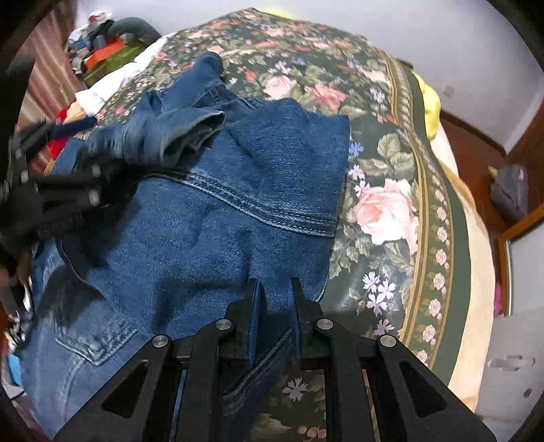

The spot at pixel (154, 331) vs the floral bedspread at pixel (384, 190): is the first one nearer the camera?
Yes

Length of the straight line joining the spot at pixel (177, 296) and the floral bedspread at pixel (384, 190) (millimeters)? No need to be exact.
About 166 millimeters

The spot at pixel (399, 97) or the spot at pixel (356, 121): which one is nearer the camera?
The spot at pixel (356, 121)

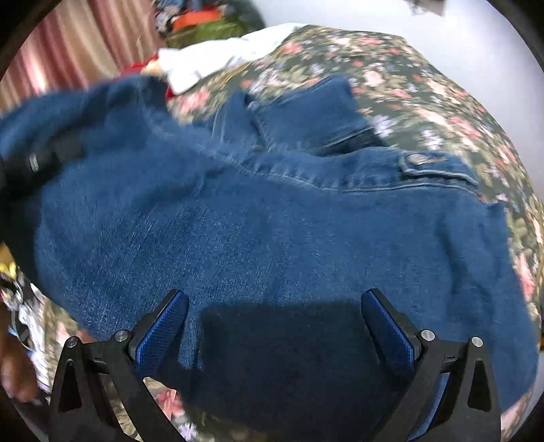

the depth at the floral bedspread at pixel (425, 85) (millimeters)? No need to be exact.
About 292 millimeters

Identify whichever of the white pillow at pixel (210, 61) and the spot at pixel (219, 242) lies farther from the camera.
The white pillow at pixel (210, 61)

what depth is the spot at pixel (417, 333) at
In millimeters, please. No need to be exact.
About 63 millimeters

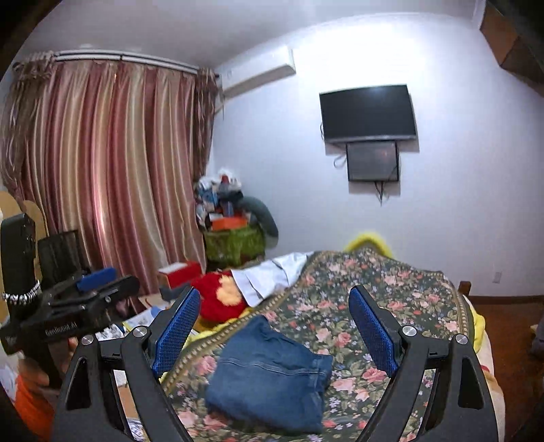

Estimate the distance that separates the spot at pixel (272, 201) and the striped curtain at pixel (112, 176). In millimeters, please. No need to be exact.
About 1500 millimeters

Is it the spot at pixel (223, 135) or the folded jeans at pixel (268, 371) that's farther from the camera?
The spot at pixel (223, 135)

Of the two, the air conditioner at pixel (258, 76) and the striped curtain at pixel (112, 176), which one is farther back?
The air conditioner

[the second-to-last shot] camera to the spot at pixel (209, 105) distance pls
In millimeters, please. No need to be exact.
About 260 millimeters

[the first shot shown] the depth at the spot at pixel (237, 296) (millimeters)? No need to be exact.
About 115 millimeters

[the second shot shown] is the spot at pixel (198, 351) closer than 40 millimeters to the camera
No

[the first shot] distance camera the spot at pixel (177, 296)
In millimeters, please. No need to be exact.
About 109 millimeters

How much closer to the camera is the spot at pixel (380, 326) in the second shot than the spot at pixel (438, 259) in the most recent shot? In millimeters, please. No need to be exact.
1193 millimeters

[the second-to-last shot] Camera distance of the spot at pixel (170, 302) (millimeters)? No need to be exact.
About 90 millimeters

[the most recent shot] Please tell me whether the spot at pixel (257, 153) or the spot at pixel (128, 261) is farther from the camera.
The spot at pixel (257, 153)

